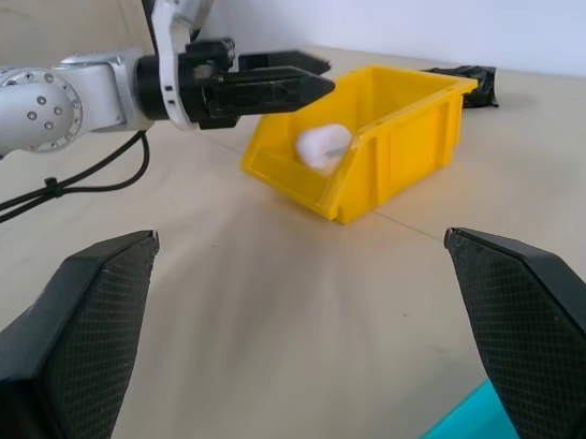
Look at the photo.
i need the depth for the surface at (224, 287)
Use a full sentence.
The surface at (224, 287) has a depth from the camera of 323 mm.

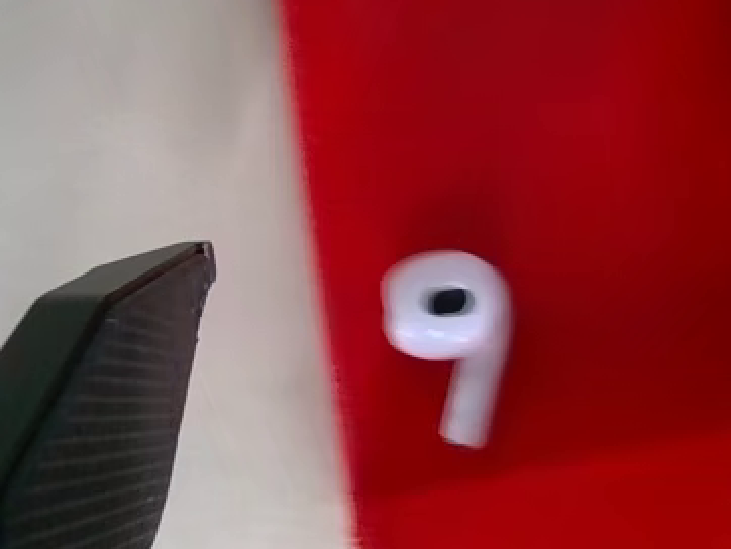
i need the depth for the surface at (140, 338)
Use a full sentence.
The surface at (140, 338) has a depth from the camera of 83 mm.

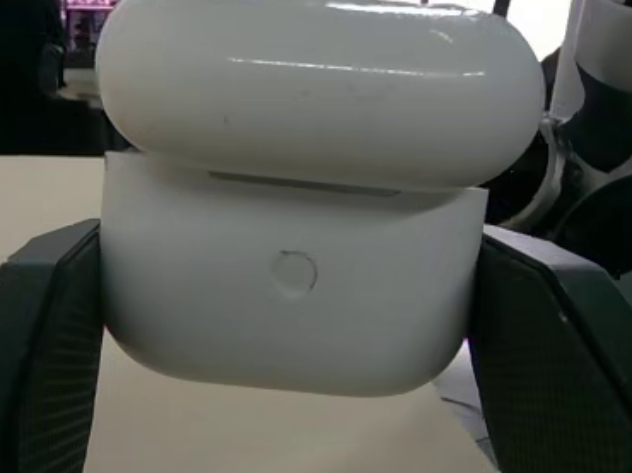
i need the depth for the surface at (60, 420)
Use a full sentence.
The surface at (60, 420) has a depth from the camera of 71 mm.

